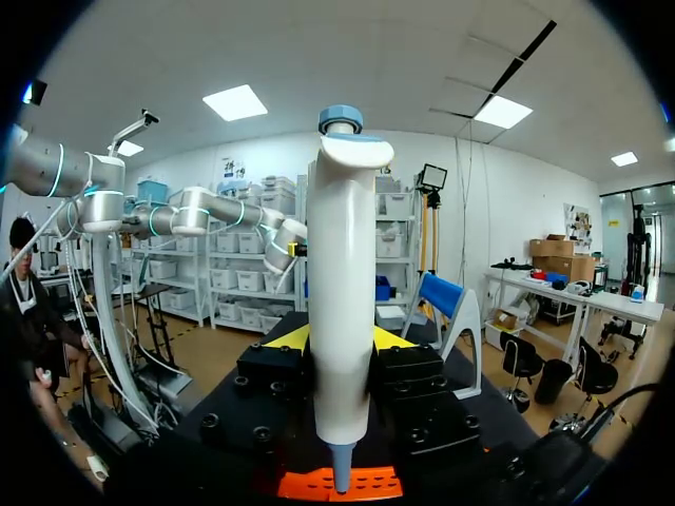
(1) what depth is point (235, 139) at
Solution: ~2.78m
(2) Please report the distance between the lens and point (293, 114).
Solution: ~2.31m
(3) Camera distance of point (478, 256)?
Solution: ~2.63m
